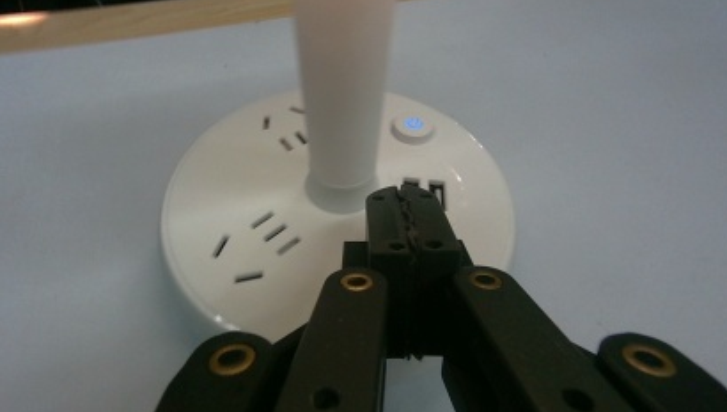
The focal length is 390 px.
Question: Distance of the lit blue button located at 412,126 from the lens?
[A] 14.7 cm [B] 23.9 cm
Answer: A

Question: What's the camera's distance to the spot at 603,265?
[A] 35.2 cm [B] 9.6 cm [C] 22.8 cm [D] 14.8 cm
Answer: D

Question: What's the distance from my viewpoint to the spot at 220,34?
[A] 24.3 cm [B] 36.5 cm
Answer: A

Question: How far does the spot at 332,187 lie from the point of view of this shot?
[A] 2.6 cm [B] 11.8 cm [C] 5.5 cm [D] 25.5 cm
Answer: B

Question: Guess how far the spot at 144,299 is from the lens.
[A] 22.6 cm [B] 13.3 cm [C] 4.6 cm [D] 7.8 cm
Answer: B

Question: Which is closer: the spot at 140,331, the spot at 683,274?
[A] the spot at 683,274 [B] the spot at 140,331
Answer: B

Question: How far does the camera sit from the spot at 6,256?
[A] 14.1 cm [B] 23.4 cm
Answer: A

